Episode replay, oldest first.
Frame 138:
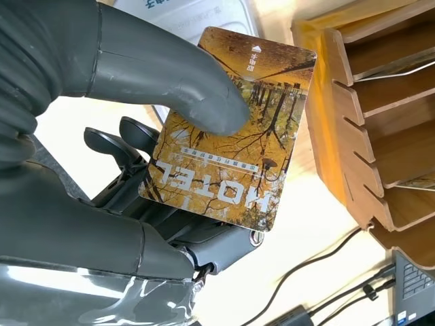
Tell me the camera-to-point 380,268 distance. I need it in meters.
0.44 meters
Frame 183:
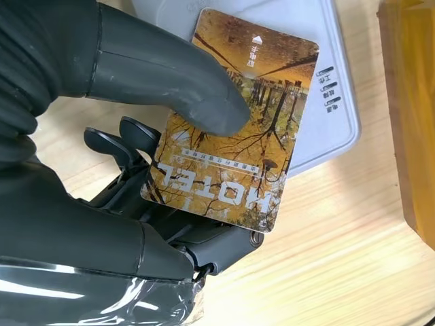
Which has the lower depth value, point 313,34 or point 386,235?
point 313,34
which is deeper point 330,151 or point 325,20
point 330,151
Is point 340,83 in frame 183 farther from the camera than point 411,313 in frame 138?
no
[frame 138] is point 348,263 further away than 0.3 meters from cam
yes
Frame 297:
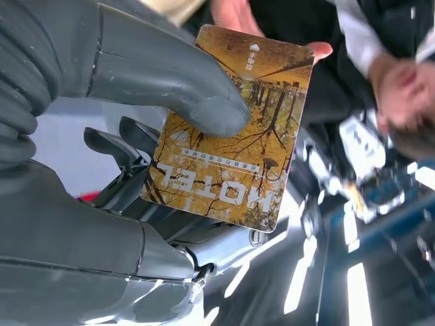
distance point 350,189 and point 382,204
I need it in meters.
0.23 meters
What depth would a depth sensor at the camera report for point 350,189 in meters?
1.95 meters
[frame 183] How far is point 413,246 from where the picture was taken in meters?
0.25 meters
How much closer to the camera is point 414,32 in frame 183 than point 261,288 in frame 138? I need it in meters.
0.23 meters
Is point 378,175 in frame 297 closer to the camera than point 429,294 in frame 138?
no
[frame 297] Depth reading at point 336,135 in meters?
1.89 meters
